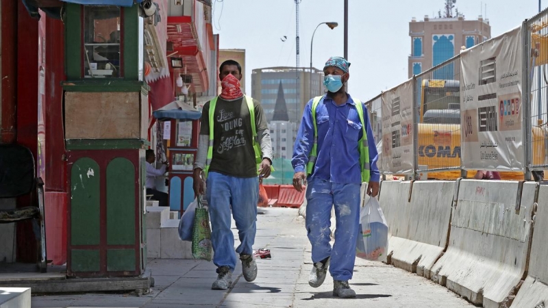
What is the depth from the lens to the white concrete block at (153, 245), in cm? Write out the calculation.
Opposite edges: (153, 228), (153, 258)
Actual span across the view ≈ 35.8 cm
Apparent span = 258 - 228 = 30 px
Focal length ≈ 900 px
Distance = focal length * actual span / apparent span = 900 * 35.8 / 30 = 1074.0 cm
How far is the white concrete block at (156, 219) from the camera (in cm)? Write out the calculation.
Opposite edges: (145, 216), (169, 216)
Actual span across the view ≈ 28.1 cm
Apparent span = 169 - 145 = 24 px
Distance = focal length * actual span / apparent span = 900 * 28.1 / 24 = 1053.8 cm
